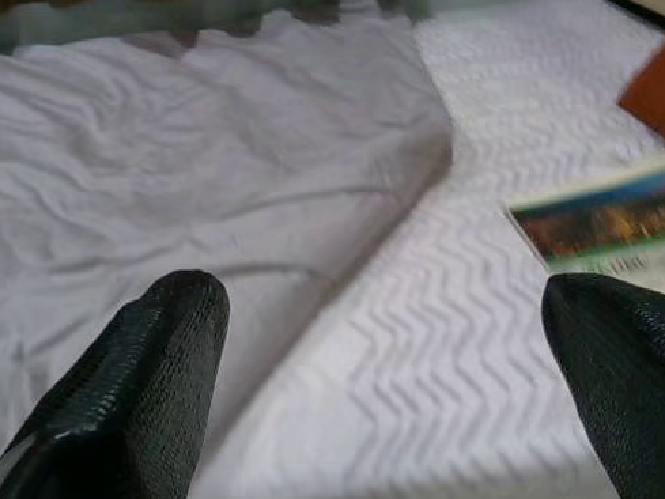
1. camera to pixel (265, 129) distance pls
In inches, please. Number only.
29.7
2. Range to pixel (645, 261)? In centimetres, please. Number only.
47.6
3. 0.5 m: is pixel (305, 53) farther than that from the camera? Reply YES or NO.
YES
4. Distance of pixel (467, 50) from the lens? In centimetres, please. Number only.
92.3
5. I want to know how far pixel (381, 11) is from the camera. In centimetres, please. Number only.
104.4
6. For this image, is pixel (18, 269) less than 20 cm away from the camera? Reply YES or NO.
NO
